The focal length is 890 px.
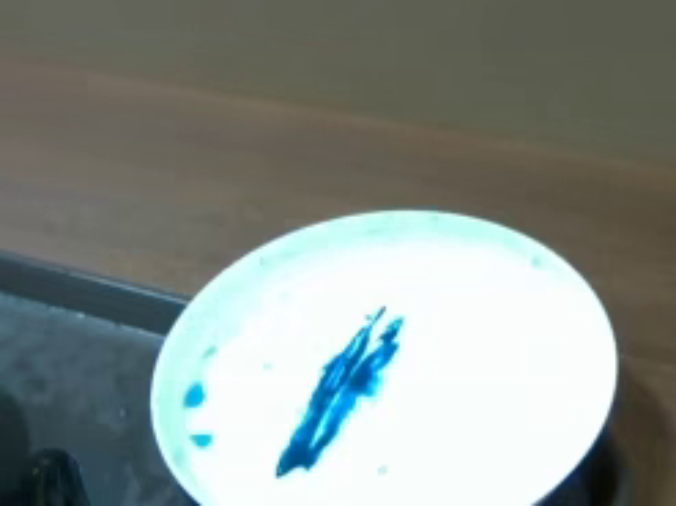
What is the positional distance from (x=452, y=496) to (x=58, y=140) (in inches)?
16.79

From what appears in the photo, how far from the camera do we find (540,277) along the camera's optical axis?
0.39m

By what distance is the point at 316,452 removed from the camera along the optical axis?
1.171ft

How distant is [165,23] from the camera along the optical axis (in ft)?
2.37

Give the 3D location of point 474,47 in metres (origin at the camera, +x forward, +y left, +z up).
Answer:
(0.615, -0.097, 0.145)

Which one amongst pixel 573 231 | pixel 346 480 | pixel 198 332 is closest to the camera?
pixel 346 480

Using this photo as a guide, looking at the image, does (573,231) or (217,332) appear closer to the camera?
(217,332)

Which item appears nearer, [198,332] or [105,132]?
[198,332]

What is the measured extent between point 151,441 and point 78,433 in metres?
0.03

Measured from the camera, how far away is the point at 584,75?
1.933 ft

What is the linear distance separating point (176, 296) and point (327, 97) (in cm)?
28.9

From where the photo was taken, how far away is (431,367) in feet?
1.26

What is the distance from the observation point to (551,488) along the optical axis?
11.98 inches

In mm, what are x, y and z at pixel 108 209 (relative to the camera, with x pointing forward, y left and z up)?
(563, 132, 28)

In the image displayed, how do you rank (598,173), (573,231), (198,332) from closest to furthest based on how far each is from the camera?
(198,332)
(573,231)
(598,173)

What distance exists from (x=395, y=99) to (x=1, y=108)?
0.29 metres

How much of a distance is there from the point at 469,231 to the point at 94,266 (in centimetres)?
20.9

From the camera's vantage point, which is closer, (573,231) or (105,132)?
(573,231)

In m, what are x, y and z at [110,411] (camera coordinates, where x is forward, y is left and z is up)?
(0.401, 0.091, -0.065)

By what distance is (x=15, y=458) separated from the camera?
38.1cm

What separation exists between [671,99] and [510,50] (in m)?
0.12

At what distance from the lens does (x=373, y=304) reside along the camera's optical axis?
41.3 centimetres

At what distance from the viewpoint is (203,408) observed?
382 mm
